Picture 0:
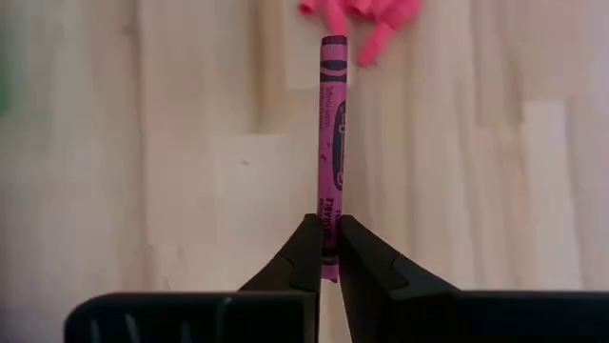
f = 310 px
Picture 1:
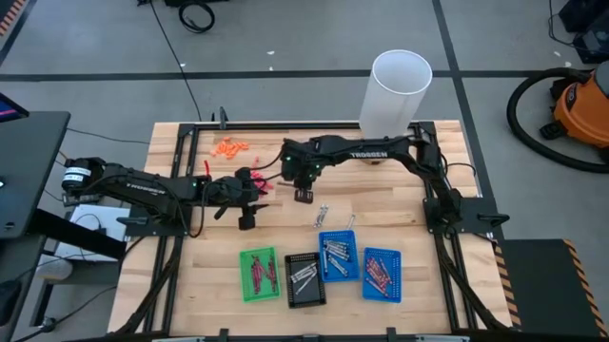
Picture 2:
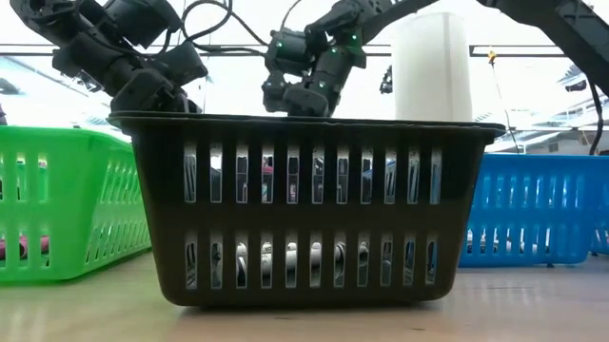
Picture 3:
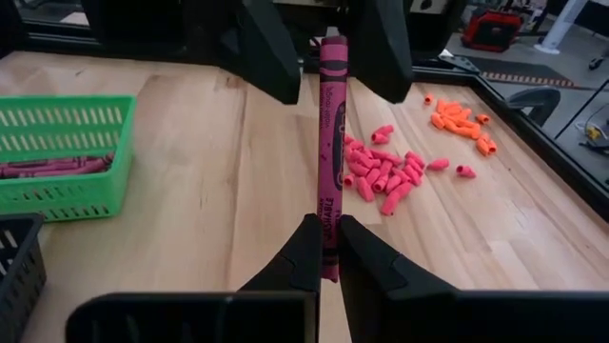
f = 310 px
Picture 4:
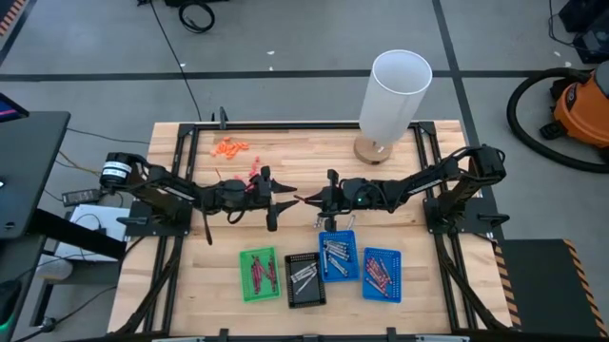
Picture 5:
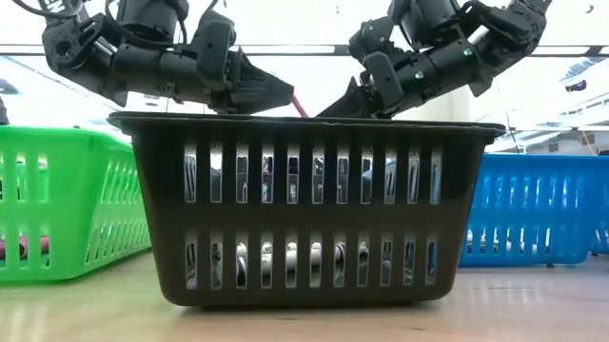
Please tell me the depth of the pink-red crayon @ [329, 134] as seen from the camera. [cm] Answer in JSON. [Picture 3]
{"result_cm": 9.7}

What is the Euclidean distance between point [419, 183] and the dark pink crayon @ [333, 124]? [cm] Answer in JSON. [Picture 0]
{"result_cm": 10.6}

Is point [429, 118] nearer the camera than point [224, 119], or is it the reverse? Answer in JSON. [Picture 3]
{"result": "point [224, 119]"}

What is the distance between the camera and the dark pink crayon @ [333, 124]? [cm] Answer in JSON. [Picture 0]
{"result_cm": 9.7}

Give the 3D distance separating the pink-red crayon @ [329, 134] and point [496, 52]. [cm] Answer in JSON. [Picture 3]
{"result_cm": 430.2}

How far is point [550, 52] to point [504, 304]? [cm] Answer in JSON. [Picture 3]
{"result_cm": 500.2}

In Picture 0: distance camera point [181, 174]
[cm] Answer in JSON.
{"result_cm": 19.6}

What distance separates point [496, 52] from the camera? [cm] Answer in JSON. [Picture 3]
{"result_cm": 351.5}

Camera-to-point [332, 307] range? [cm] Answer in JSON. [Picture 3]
{"result_cm": 22.2}

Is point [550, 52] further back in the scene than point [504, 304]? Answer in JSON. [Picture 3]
{"result": true}

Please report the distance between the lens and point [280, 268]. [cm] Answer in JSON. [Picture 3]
{"result_cm": 6.6}

